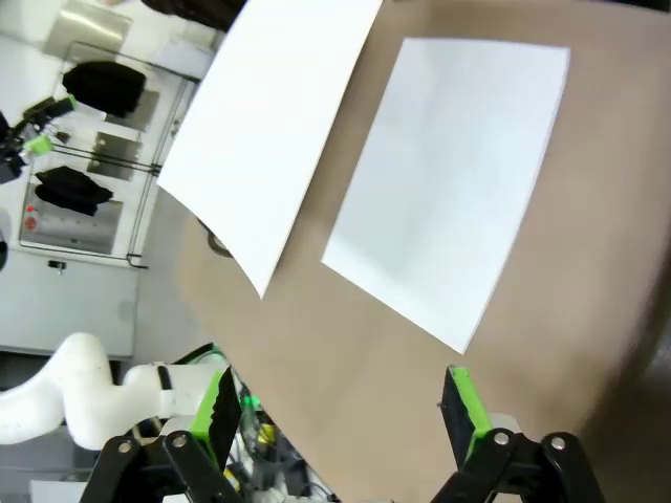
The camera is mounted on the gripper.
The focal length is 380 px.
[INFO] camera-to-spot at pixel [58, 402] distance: 55 cm
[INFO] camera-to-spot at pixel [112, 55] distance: 280 cm
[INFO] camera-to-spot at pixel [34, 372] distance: 319 cm
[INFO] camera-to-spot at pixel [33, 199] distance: 292 cm
